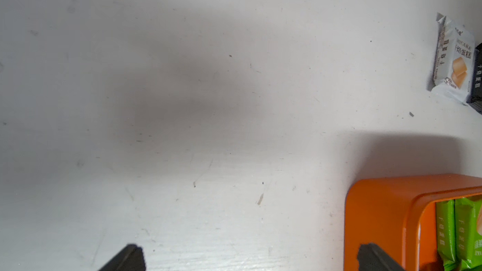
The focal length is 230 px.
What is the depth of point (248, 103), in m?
0.172
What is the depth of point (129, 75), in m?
0.141
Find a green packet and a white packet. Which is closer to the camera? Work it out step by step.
Green packet: at (475, 210), depth ~ 22.7 cm
White packet: at (454, 55), depth ~ 25.2 cm
Depths: 22.7 < 25.2
Closer to the camera: green packet
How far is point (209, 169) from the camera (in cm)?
16.0
